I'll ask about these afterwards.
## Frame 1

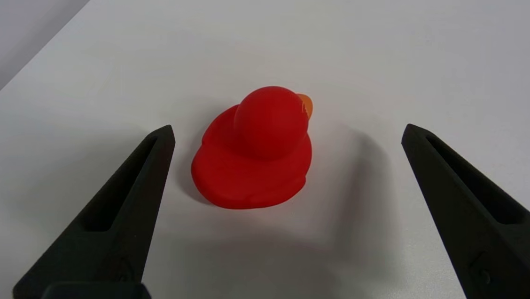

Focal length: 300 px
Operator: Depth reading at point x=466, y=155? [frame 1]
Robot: Roughly 14 cm.
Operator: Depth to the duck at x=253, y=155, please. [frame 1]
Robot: Roughly 11 cm.
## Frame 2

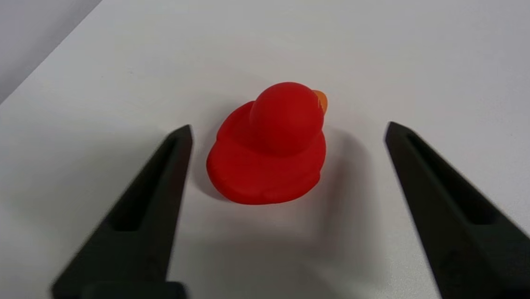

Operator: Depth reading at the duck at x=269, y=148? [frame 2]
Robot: Roughly 11 cm.
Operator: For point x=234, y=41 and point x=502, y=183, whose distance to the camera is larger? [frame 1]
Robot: Point x=234, y=41.
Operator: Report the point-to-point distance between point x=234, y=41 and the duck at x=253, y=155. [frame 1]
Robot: Roughly 8 cm.
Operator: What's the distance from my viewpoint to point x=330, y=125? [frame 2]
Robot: Roughly 15 cm.
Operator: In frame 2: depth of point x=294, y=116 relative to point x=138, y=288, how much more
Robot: Roughly 5 cm.
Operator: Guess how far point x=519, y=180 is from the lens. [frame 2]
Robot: Roughly 13 cm.
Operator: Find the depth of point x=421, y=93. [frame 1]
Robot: Roughly 15 cm.
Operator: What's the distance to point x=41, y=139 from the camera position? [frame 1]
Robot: Roughly 15 cm.
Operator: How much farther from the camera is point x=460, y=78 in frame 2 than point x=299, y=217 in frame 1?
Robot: 2 cm.
